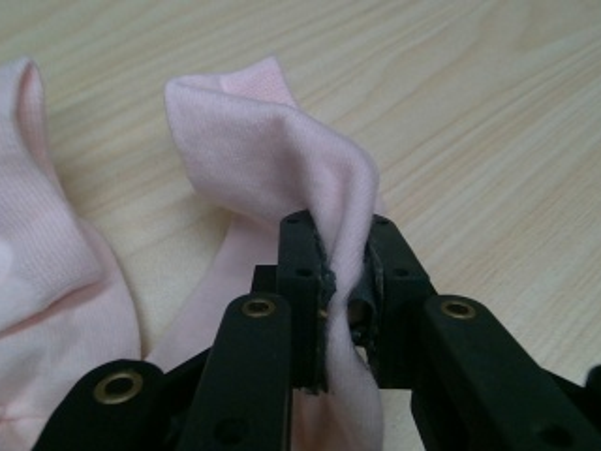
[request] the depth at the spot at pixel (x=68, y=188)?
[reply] Around 0.131 metres.
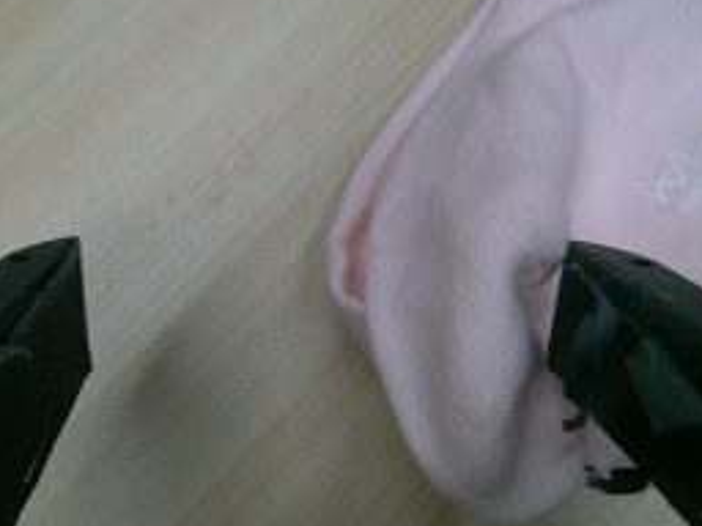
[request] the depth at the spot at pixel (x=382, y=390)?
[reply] Around 0.117 metres.
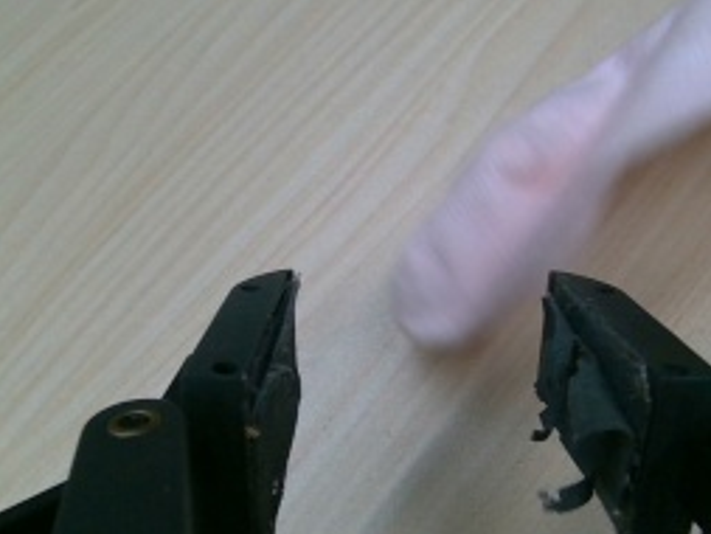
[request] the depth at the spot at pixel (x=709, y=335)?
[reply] Around 0.134 metres.
